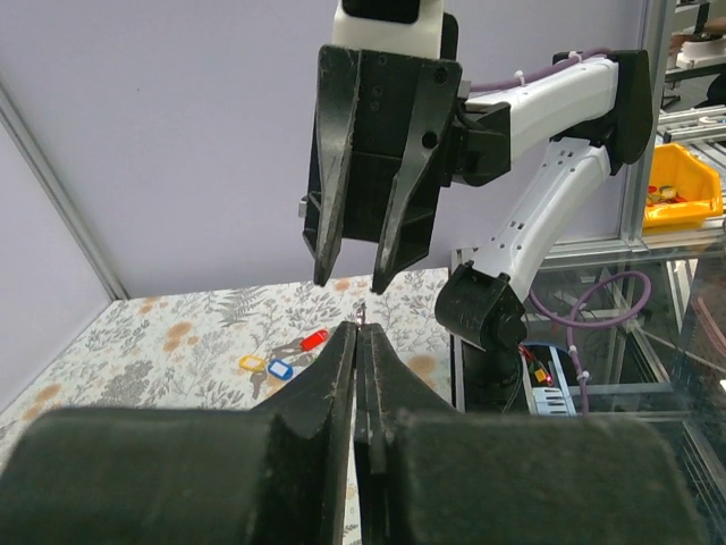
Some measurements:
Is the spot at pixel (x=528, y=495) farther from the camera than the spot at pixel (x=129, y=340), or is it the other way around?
the spot at pixel (x=129, y=340)

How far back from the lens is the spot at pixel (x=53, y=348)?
82.6 cm

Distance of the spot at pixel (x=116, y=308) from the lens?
91.1 cm

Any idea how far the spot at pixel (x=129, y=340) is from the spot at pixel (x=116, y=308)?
15.3 cm

